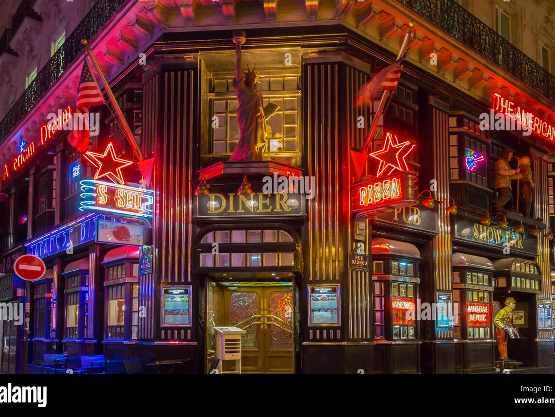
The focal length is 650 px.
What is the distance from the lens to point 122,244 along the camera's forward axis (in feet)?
50.0

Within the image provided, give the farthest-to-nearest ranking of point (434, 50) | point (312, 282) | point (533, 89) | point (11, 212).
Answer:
point (11, 212) > point (533, 89) > point (434, 50) > point (312, 282)

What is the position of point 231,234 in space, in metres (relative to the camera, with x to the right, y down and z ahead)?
(-1.03, 0.58, 14.43)

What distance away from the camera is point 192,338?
46.0 feet

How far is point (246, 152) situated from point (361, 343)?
484cm

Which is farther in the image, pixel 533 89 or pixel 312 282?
pixel 533 89

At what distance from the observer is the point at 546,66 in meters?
23.5

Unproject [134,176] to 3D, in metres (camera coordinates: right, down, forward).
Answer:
(-3.64, -0.81, 16.47)

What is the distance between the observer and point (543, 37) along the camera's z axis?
23.0 metres

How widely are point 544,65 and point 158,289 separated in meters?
16.7

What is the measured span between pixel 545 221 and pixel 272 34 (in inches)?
499

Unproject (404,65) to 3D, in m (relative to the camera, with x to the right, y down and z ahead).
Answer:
(3.21, -3.62, 16.32)

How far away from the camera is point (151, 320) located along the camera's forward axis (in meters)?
14.5

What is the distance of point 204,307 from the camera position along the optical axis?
14374mm

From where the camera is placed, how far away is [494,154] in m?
20.3

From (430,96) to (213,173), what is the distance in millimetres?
6707

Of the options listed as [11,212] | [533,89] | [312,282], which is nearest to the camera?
[312,282]

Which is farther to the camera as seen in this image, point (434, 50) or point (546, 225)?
point (546, 225)

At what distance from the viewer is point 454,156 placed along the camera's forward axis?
1835 centimetres

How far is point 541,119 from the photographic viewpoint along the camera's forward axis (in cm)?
2115

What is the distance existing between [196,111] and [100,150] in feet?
14.2

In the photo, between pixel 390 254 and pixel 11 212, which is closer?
pixel 390 254

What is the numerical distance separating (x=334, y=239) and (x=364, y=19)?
204 inches
